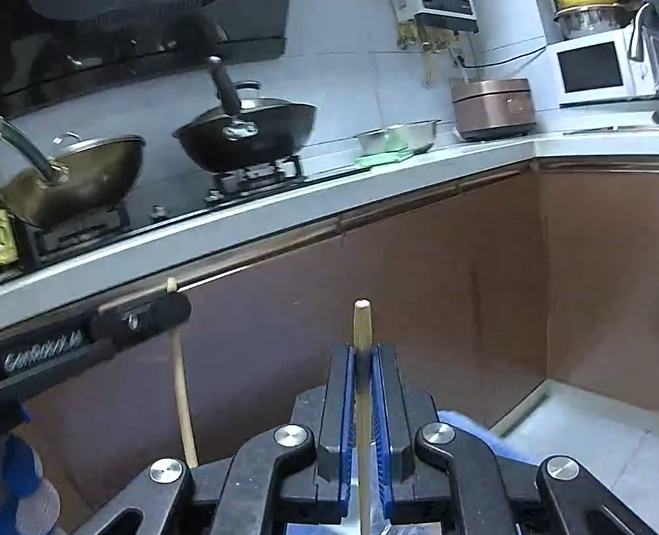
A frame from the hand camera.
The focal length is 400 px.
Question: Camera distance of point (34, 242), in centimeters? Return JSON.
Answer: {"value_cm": 65.7}

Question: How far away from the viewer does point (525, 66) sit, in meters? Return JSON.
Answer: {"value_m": 1.300}

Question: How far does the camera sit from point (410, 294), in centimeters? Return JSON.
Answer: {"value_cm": 74.1}

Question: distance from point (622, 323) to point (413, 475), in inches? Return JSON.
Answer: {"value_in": 40.6}

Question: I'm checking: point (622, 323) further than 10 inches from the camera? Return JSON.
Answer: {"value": true}

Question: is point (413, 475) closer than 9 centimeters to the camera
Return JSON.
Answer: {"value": true}

